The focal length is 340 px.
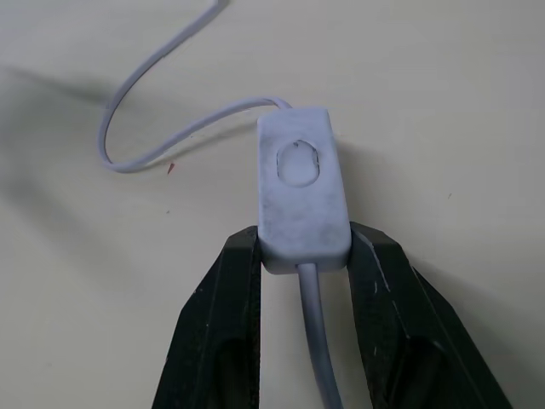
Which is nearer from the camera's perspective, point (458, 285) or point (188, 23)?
point (458, 285)

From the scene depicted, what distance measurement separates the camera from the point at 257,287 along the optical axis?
7.3 centimetres

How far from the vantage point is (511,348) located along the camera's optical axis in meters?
0.089

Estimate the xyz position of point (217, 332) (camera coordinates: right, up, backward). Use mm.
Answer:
(-9, -23, -61)

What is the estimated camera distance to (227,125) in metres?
0.168

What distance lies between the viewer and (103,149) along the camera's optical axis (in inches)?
7.89

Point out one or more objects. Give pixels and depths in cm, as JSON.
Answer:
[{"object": "switch", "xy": [299, 188], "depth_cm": 9.5}]

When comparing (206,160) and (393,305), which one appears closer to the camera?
(393,305)

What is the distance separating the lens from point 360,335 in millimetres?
78

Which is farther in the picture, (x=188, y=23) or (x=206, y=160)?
(x=188, y=23)

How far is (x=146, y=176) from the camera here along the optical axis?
176mm

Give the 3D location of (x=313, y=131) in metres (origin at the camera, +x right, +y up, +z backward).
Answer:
(0.014, 0.023, -0.106)

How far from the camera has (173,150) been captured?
0.579 feet

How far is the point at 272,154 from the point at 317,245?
0.033 meters

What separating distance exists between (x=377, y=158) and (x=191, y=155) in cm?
9.1

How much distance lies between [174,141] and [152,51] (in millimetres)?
94

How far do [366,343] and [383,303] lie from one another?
1.4 centimetres

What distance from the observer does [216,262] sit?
0.076 meters
